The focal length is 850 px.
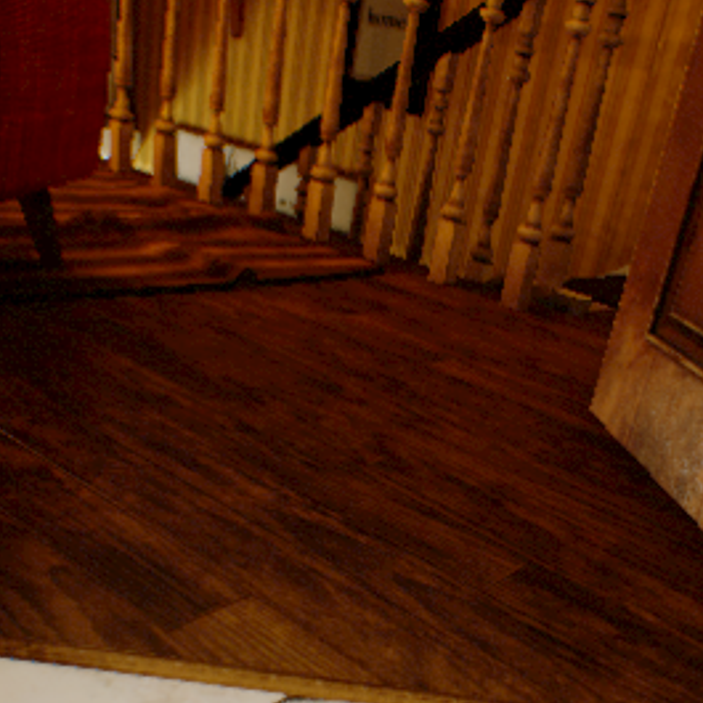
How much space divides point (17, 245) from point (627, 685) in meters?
2.21

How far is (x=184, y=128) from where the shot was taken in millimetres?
7124

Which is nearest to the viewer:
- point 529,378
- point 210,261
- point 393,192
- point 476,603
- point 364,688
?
point 364,688

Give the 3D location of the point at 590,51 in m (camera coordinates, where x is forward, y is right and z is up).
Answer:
(4.90, 1.34, 1.59)

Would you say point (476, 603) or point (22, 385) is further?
point (22, 385)

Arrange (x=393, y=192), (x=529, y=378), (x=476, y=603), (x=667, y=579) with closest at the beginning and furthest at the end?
(x=476, y=603), (x=667, y=579), (x=529, y=378), (x=393, y=192)

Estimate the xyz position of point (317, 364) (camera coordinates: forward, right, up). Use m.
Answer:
(2.11, -0.07, -0.05)

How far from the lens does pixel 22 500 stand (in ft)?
4.14

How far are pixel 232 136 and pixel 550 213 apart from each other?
278cm

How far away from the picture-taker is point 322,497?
4.63ft

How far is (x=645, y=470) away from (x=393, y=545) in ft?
2.45

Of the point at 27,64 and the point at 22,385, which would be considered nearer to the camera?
the point at 22,385

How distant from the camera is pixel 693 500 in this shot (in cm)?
156

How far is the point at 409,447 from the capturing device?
169 cm

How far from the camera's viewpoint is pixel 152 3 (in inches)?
286

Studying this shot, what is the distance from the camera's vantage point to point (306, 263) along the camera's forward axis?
3.13m

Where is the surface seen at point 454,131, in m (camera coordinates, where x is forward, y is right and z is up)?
(5.53, 0.68, 1.30)

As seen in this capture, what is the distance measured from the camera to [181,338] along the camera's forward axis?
2.13 meters

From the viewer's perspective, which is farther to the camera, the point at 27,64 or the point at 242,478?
the point at 27,64

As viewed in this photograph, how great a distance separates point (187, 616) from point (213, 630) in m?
0.04

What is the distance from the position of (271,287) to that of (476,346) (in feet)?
2.27

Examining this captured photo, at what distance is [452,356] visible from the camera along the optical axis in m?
2.38

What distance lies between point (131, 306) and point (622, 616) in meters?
1.58
